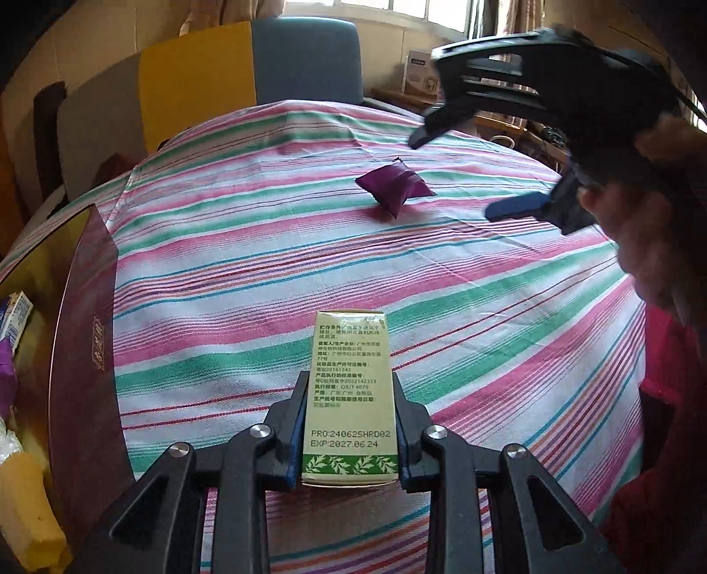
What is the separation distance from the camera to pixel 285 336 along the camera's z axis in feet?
0.46

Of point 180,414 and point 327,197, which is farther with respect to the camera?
point 327,197

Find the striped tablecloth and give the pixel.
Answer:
(485, 309)

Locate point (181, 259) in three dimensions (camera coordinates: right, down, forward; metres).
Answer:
(-0.123, -0.036, 0.172)

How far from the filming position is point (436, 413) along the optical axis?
0.378 ft

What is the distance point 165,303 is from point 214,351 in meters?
0.06

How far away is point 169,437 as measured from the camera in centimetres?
9.5

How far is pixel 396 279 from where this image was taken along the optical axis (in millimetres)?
172

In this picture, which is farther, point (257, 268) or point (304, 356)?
point (257, 268)

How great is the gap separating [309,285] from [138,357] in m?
0.11

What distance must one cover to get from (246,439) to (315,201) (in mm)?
212

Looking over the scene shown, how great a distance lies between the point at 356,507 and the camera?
0.09 m

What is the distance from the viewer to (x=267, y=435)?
2.84 inches

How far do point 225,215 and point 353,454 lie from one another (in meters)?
0.22

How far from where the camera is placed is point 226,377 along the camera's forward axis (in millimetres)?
119

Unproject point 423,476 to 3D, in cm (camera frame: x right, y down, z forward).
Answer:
(2.1, 4.6, 6.2)

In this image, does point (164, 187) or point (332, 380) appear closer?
point (332, 380)

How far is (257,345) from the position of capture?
134 millimetres

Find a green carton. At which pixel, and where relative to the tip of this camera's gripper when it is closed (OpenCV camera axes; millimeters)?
(349,393), offset (1, -6, -42)
